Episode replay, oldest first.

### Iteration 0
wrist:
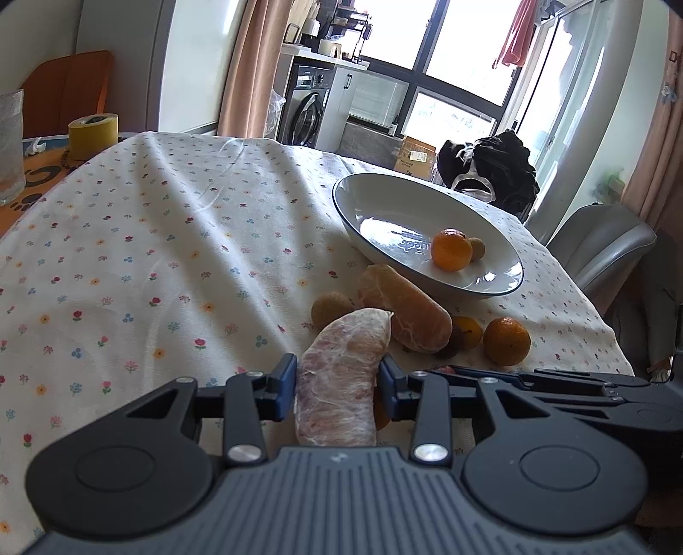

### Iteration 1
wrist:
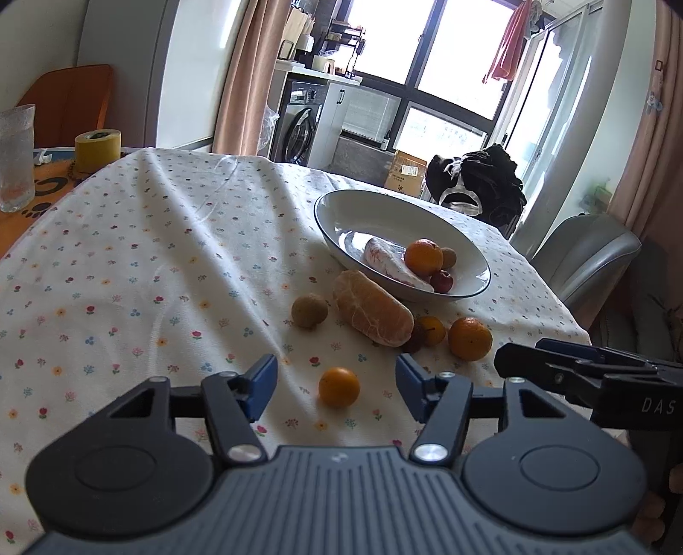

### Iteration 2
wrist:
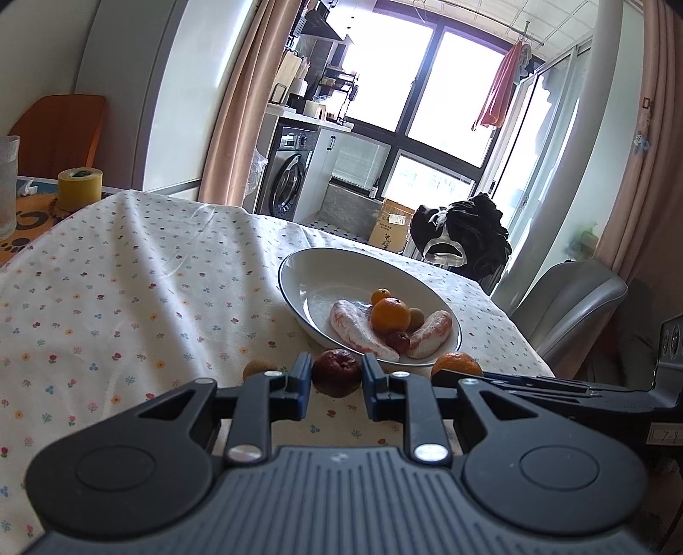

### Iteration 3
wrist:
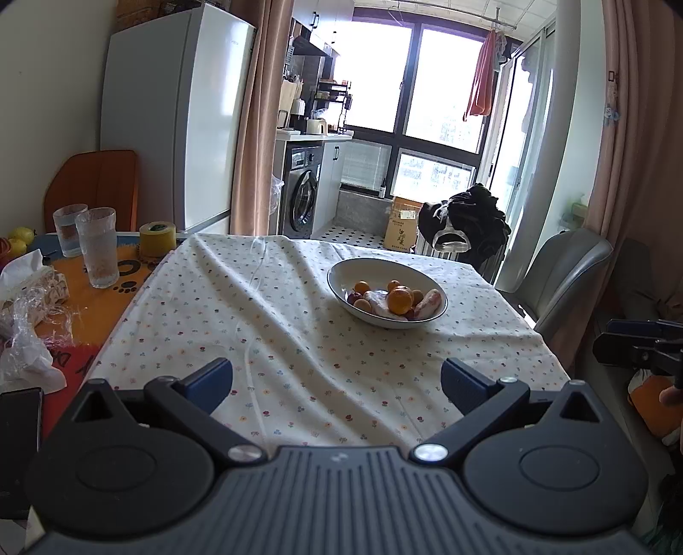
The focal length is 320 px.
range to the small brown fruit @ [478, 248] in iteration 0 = 315 millimetres
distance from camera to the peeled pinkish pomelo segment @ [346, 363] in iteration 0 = 130 millimetres
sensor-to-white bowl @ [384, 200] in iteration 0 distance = 351 millimetres
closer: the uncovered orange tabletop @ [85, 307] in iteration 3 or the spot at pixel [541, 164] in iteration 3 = the uncovered orange tabletop @ [85, 307] in iteration 3
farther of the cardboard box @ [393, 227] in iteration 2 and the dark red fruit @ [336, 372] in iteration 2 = the cardboard box
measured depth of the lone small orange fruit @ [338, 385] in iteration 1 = 183 millimetres
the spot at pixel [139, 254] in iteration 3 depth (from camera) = 564 millimetres
